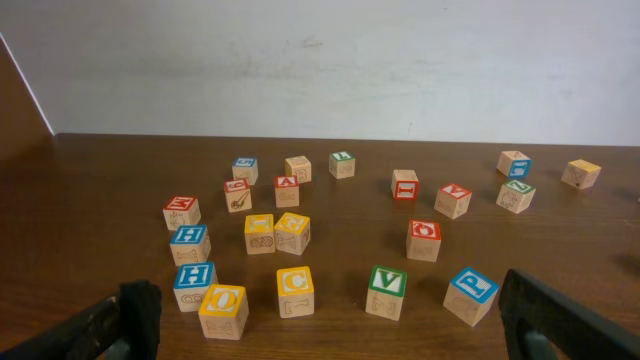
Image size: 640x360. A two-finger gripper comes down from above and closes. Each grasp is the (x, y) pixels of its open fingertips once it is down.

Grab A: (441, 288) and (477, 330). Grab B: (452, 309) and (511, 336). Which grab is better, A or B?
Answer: A

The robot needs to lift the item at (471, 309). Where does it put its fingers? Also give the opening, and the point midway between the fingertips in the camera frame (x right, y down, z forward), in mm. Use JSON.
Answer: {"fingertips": [[436, 288], [490, 312]], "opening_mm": 48, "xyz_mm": [128, 108, 293]}

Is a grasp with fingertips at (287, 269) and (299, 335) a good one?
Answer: Yes

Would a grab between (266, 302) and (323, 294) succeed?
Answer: Yes

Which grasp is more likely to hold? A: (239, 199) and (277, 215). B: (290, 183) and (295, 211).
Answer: B

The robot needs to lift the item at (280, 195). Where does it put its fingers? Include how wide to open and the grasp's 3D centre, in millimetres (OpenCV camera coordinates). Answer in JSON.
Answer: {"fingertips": [[264, 199], [308, 193]], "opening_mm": 60, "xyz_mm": [-46, 21, 437]}

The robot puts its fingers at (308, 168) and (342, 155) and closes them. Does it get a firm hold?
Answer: No

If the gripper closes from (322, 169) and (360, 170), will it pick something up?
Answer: Yes

